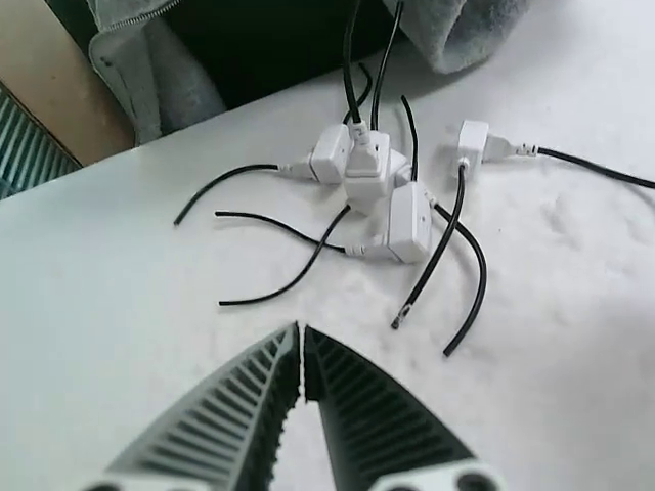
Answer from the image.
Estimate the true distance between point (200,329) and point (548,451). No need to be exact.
Roughly 8 inches.
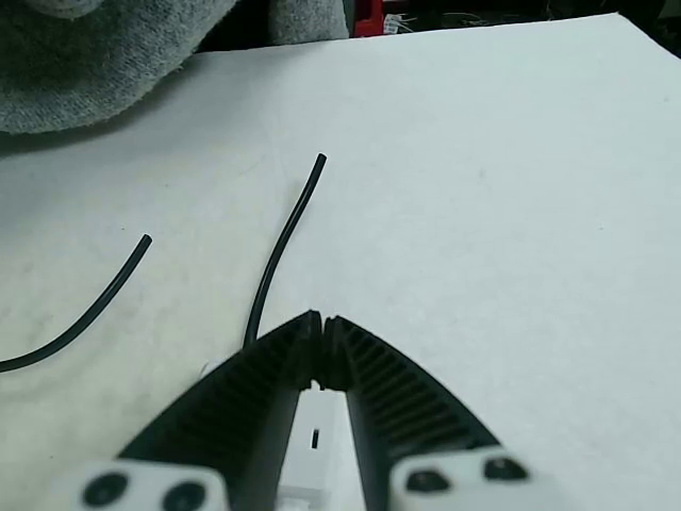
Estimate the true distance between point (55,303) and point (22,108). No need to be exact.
Roughly 4 inches.
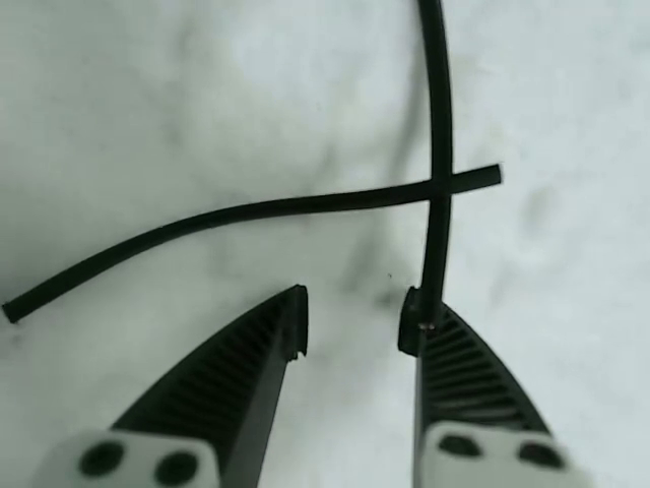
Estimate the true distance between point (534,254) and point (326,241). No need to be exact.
Roughly 2 inches.
